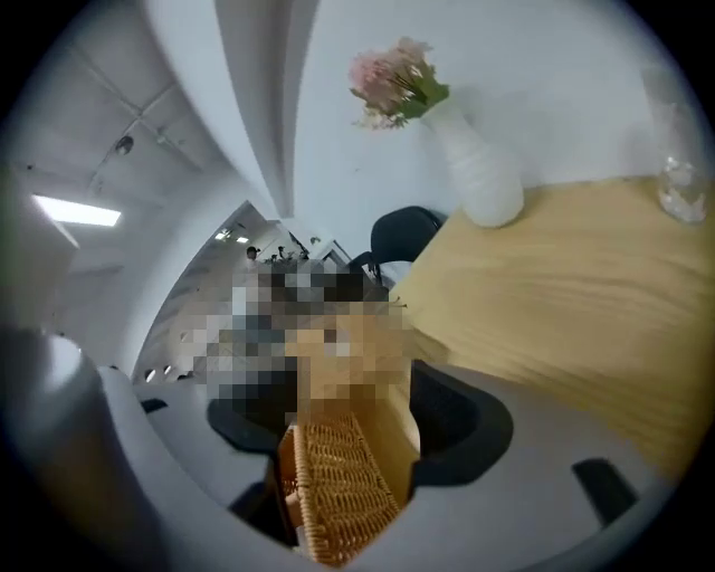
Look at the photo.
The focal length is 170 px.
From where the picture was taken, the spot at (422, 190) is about 42.2 cm away.
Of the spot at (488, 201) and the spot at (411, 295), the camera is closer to the spot at (488, 201).
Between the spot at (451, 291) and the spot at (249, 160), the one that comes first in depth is the spot at (451, 291).
